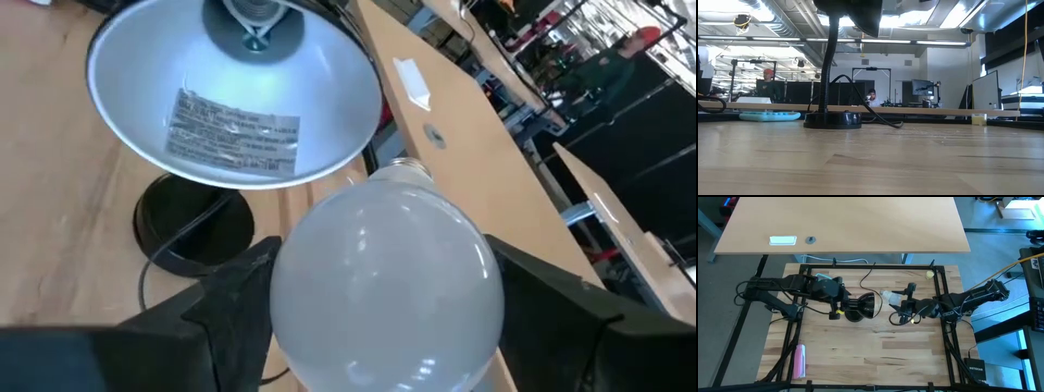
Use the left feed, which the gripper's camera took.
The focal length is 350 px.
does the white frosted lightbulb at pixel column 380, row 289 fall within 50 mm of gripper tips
Yes.

